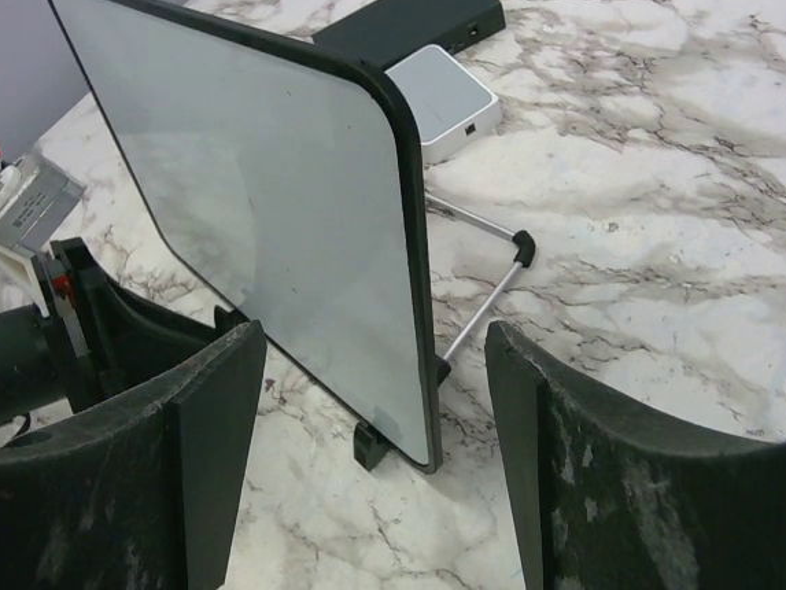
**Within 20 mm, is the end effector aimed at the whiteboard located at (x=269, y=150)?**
no

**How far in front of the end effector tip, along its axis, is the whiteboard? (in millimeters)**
91 mm

